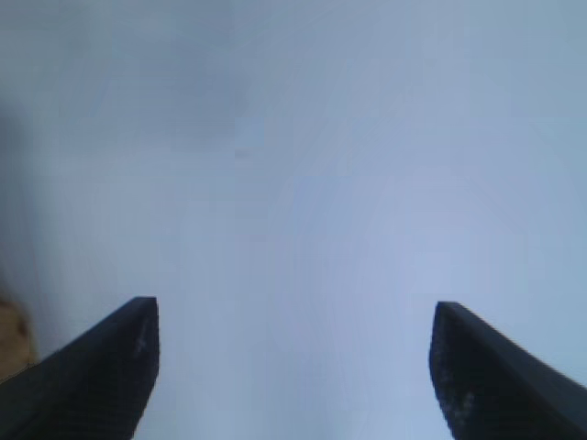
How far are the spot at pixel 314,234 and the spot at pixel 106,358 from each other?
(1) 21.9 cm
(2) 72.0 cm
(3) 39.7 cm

(1) 21.9 cm

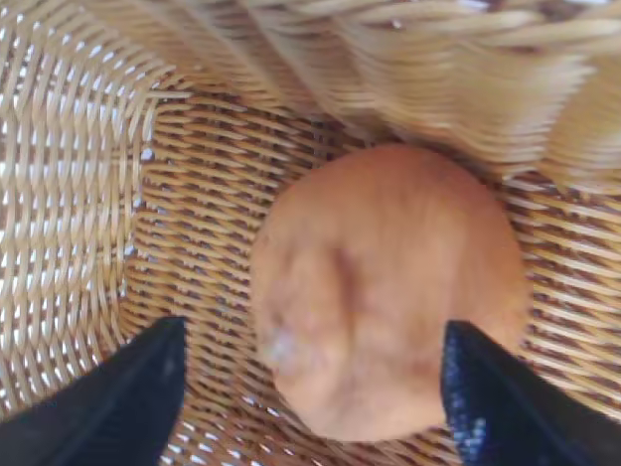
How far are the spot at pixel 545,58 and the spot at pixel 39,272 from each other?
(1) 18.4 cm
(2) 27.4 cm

(1) 18.4 cm

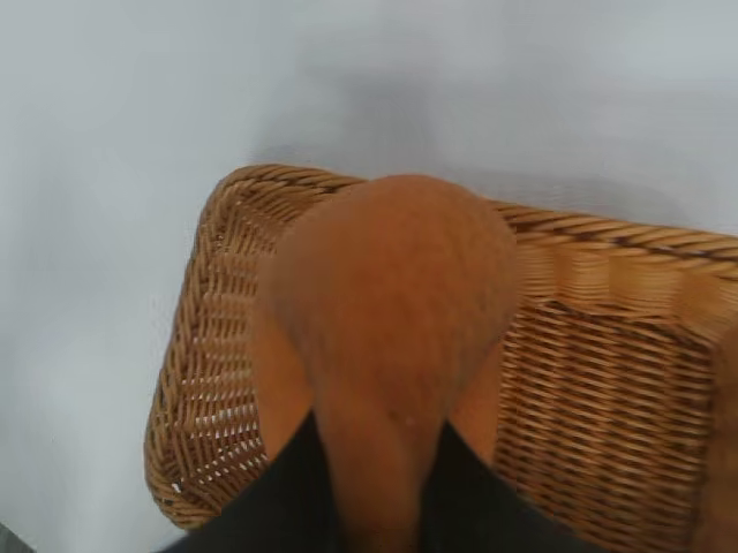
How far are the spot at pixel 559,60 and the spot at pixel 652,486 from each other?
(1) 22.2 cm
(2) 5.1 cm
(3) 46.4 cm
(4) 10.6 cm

(1) 22.2 cm

